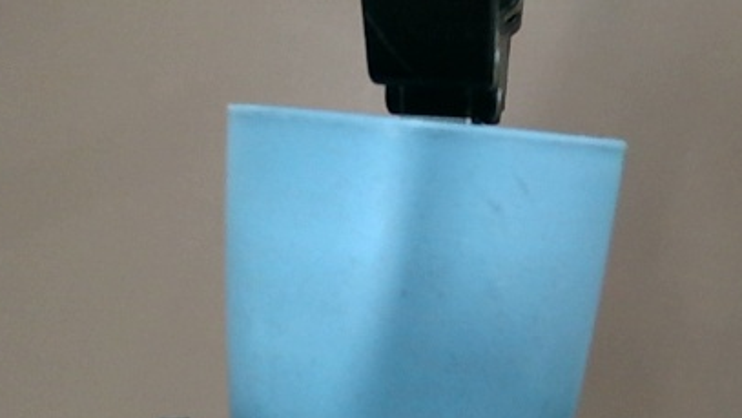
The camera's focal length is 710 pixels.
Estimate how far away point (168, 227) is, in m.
0.61
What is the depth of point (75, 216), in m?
0.61
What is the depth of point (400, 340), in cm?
13.9
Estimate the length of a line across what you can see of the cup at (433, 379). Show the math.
Physical size: about 7.8 cm
Edges: (228, 363), (579, 391)
Size in pixels = sqrt((579 - 228)^2 + (391 - 363)^2) = 352 px
